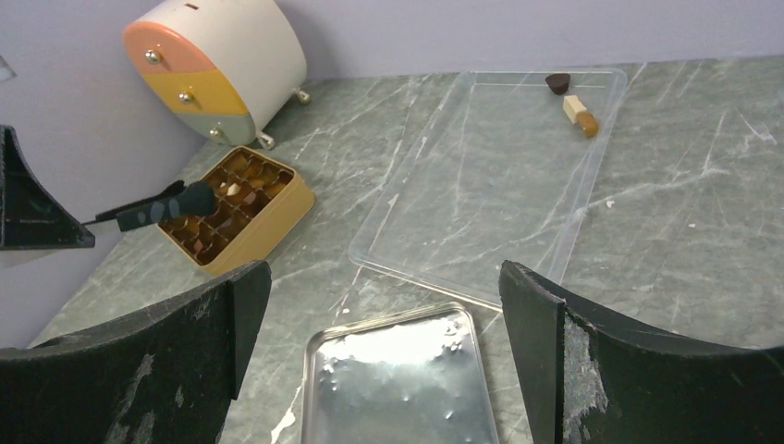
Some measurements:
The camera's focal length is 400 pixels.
For the lid at (483, 201) to line up with the gripper, a person would need to move it in this view to the left.
The translation of the lid at (483, 201) that puts it where the metal tray at (396, 388) is, in camera coordinates, is 11 centimeters to the left, 19 centimeters down and 11 centimeters back.
